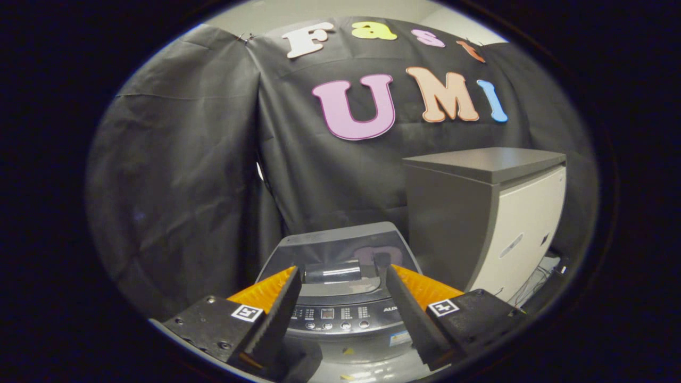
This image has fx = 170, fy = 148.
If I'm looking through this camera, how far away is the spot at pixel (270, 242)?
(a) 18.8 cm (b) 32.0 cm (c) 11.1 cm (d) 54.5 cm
(d)
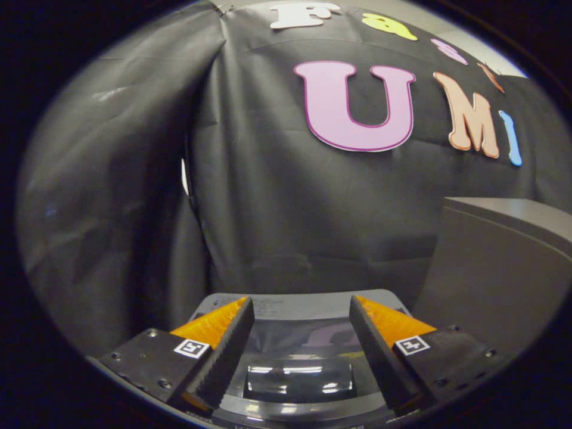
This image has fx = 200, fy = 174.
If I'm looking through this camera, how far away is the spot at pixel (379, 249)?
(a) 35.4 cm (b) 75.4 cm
(a)
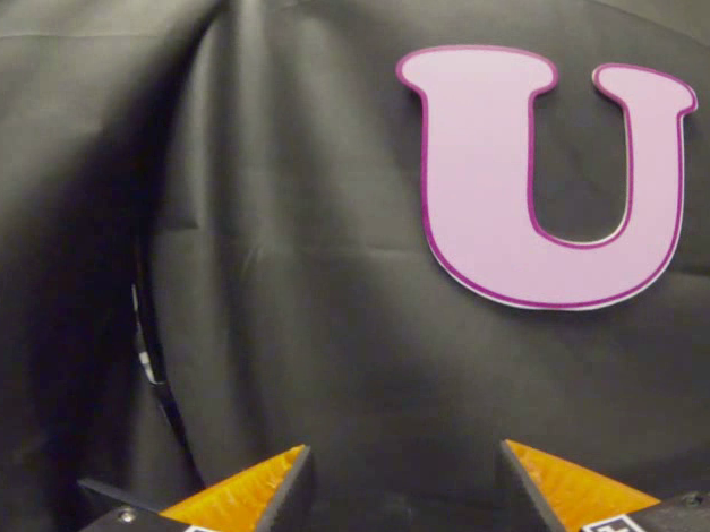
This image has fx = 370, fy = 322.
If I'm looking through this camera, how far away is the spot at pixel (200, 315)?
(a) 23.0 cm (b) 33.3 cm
(b)
